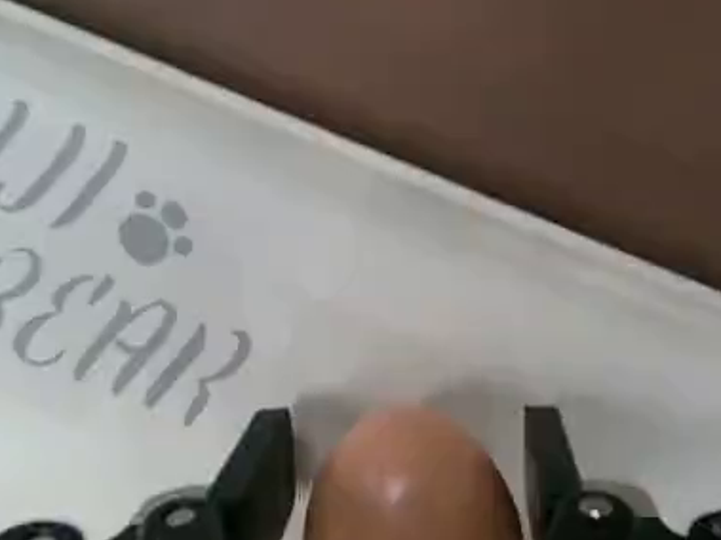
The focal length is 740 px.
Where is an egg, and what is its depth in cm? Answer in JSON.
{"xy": [409, 531], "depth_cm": 12.7}
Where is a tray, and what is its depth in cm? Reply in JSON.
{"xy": [105, 255], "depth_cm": 16.0}
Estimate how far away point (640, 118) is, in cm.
16.8
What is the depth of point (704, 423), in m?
0.17
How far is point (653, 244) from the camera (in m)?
0.17
